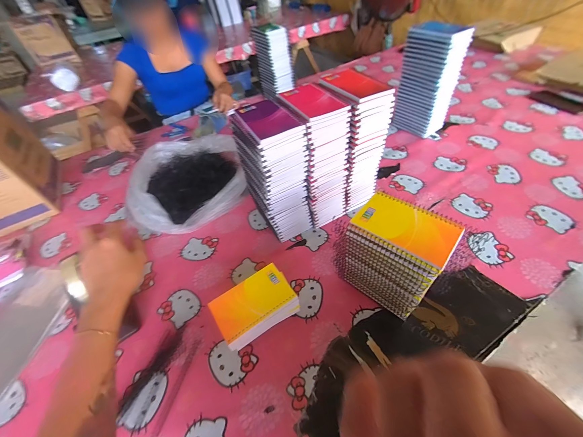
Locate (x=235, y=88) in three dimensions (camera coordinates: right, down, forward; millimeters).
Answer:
(-500, -1167, 2262)

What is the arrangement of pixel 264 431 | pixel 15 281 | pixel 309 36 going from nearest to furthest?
pixel 264 431, pixel 15 281, pixel 309 36

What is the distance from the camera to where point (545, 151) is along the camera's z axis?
72.2 cm

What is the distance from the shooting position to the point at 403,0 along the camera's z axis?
167.2 cm

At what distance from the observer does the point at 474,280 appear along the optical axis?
0.502m

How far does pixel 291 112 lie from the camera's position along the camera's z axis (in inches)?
17.06

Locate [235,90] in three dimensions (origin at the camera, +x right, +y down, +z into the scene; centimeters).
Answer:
(-50.2, -115.1, 227.2)

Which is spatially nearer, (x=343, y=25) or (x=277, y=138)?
(x=277, y=138)

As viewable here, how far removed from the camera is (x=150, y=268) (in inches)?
23.52

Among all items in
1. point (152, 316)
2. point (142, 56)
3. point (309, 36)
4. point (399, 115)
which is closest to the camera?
point (152, 316)

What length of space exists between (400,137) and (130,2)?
3.783ft

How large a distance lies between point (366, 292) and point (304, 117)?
338 mm

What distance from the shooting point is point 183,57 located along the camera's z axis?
3.725 ft

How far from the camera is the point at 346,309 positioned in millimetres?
485

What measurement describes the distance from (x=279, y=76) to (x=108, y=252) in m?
0.960

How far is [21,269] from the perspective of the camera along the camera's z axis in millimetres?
637

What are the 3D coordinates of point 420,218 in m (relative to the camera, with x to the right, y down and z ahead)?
(0.184, 0.000, 0.360)

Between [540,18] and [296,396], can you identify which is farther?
[540,18]

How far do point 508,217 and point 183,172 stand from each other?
82.3 centimetres

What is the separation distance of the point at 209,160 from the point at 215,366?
510mm

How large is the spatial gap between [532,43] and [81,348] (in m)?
2.053

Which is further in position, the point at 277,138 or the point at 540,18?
the point at 540,18

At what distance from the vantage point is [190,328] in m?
0.491
